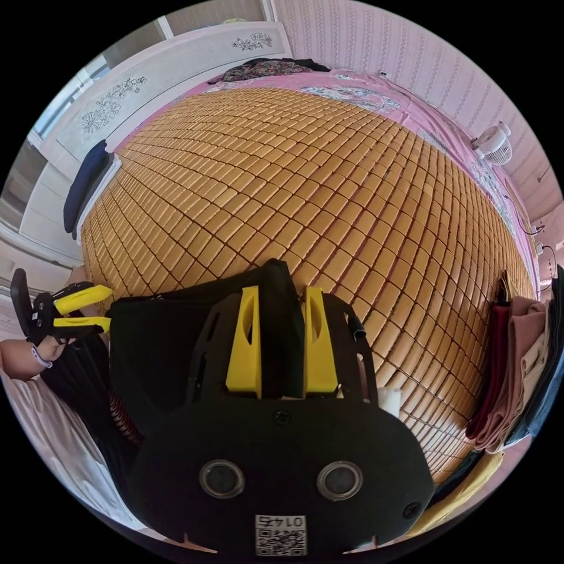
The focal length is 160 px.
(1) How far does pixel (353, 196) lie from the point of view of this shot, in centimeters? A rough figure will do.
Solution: roughly 21 centimeters
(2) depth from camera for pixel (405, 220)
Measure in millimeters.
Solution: roughly 193 millimeters
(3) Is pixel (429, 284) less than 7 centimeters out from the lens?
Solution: no
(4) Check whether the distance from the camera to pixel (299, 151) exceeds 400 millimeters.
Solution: no
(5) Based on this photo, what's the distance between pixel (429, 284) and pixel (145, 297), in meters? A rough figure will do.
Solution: roughly 0.41 meters
